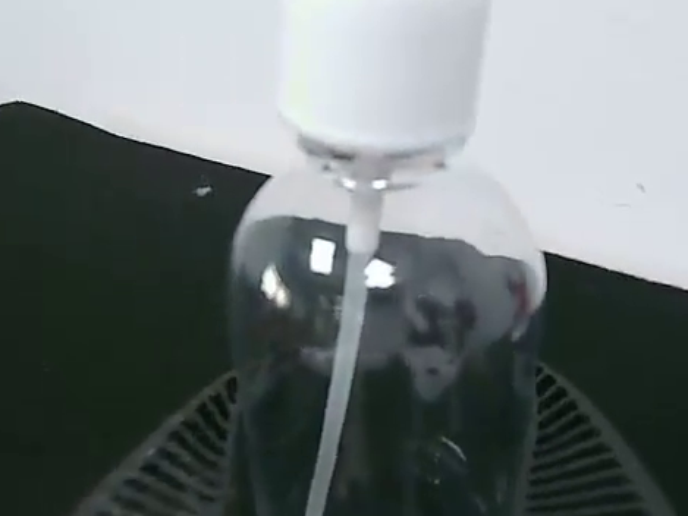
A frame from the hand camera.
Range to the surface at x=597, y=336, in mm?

209 millimeters

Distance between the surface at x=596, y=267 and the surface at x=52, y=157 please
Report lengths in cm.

24.9 centimeters

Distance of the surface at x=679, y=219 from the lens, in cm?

23.6 centimeters

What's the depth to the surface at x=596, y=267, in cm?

23.9 centimeters

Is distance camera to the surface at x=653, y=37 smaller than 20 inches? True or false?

True

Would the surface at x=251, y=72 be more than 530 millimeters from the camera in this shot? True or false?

False

